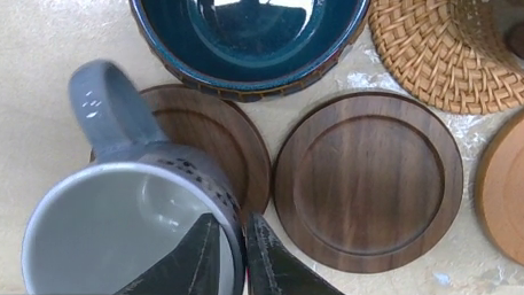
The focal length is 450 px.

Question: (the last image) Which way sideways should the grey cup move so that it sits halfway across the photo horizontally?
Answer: right

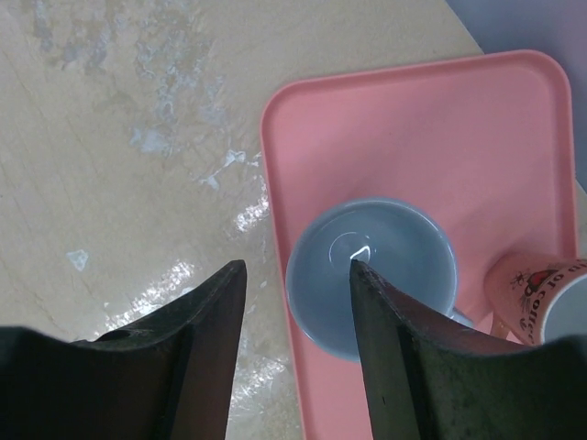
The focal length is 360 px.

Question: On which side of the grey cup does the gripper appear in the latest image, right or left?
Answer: left

